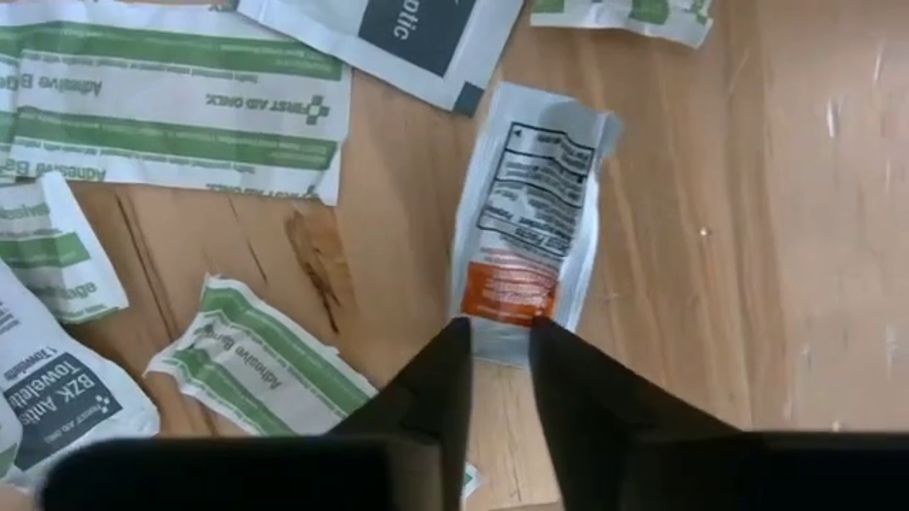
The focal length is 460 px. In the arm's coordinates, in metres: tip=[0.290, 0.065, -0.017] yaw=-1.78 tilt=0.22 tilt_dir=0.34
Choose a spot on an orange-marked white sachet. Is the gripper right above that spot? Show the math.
Orange-marked white sachet: at (529, 213)
Going straight down, the gripper lands at: (507, 332)
Error right in the picture ≈ 0.004 m
Error up in the picture ≈ 0.029 m
Picture right, in the arm's axes = (cos(yaw), sin(yaw)) = (cos(-1.78), sin(-1.78)) = (-0.208, -0.978)
Picture up, in the arm's axes = (-sin(yaw), cos(yaw)) = (0.978, -0.208)
Move = error right · picture right + error up · picture up = 0.004 · (-0.208, -0.978) + 0.029 · (0.978, -0.208) = (0.028, -0.010) m
Target = tip + move = (0.290, 0.065) + (0.028, -0.010) = (0.318, 0.055) m
Distance to move = √(0.028² + (-0.010)²) = 0.030 m
Lined up (within 0.02 m)? 0.030 ≥ 0.02, so no
